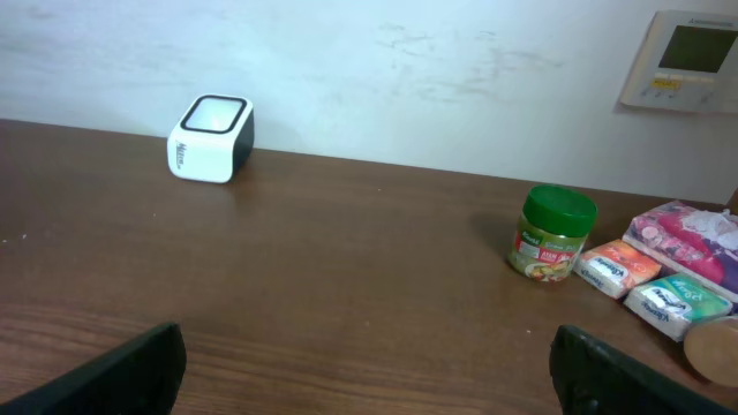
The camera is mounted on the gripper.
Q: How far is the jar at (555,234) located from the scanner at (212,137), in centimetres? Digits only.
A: 42.2
